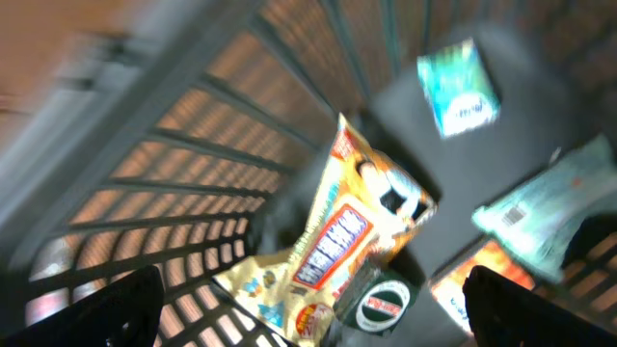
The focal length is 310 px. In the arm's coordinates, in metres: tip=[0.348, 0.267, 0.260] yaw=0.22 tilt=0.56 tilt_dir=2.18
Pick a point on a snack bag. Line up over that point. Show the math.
Snack bag: pixel (371, 207)
Spot straight below the gripper: (359, 223)
Gap right in the image: about 0.011 m
Gap up in the image: about 0.014 m
Image right, in the arm's axes = (cos(yaw), sin(yaw)) = (cos(0.22), sin(0.22)) = (0.976, 0.218)
Image up, in the arm's axes = (-sin(yaw), cos(yaw)) = (-0.218, 0.976)
Move = gap right * image right + gap up * image up = 0.011 * (0.976, 0.218) + 0.014 * (-0.218, 0.976) = (0.008, 0.016) m
New position = tip + move = (0.348, 0.267) + (0.008, 0.016) = (0.356, 0.283) m
Distance to move = sqrt(0.008^2 + 0.016^2) = 0.018 m
Lined up before the move (within 0.02 m)? 0.018 < 0.02, so yes
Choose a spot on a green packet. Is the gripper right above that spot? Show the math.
Green packet: pixel (534, 218)
Spot straight below the gripper: (359, 223)
Gap right in the image: about 0.149 m
Gap up in the image: about 0.007 m
Image right, in the arm's axes = (cos(yaw), sin(yaw)) = (cos(0.22), sin(0.22)) = (0.976, 0.218)
Image up, in the arm's axes = (-sin(yaw), cos(yaw)) = (-0.218, 0.976)
Move = gap right * image right + gap up * image up = 0.149 * (0.976, 0.218) + 0.007 * (-0.218, 0.976) = (0.144, 0.039) m
New position = tip + move = (0.348, 0.267) + (0.144, 0.039) = (0.492, 0.306) m
Distance to move = sqrt(0.144^2 + 0.039^2) = 0.149 m
Lined up (within 0.02 m)? 0.149 >= 0.02, so no
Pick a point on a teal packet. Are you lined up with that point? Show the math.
Teal packet: pixel (461, 96)
Spot straight below the gripper: (359, 223)
Gap right in the image: about 0.092 m
Gap up in the image: about 0.116 m
Image right, in the arm's axes = (cos(yaw), sin(yaw)) = (cos(0.22), sin(0.22)) = (0.976, 0.218)
Image up, in the arm's axes = (-sin(yaw), cos(yaw)) = (-0.218, 0.976)
Move = gap right * image right + gap up * image up = 0.092 * (0.976, 0.218) + 0.116 * (-0.218, 0.976) = (0.065, 0.133) m
New position = tip + move = (0.348, 0.267) + (0.065, 0.133) = (0.413, 0.400) m
Distance to move = sqrt(0.065^2 + 0.133^2) = 0.148 m
Lined up (within 0.02 m)? 0.148 >= 0.02, so no
